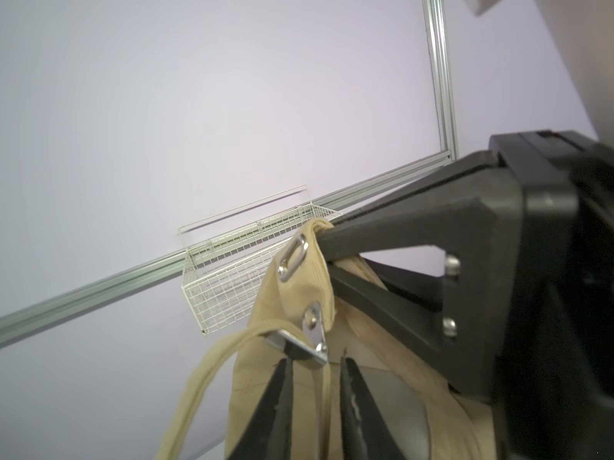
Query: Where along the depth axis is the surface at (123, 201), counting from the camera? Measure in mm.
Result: 452 mm
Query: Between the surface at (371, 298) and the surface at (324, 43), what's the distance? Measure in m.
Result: 0.572 m
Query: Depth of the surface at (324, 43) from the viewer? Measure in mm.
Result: 523 mm
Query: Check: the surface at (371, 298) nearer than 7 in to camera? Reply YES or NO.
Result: YES
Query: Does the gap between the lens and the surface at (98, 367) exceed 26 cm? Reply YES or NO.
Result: YES
